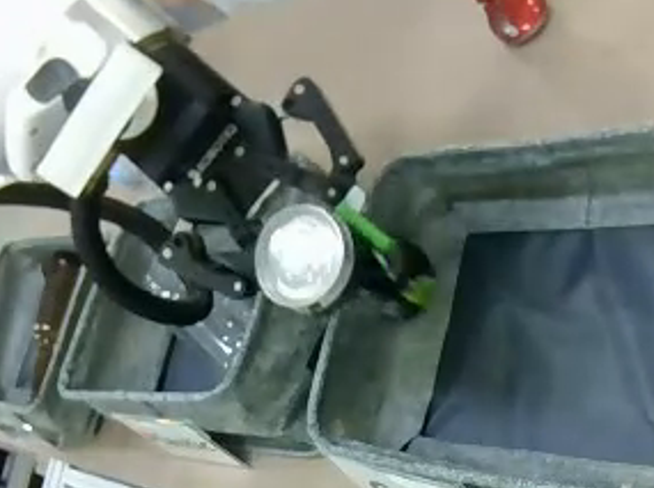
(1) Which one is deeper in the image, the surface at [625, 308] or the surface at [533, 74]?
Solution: The surface at [533, 74]
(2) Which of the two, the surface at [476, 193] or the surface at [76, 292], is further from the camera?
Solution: The surface at [76, 292]
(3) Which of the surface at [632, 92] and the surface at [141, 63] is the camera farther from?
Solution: The surface at [632, 92]
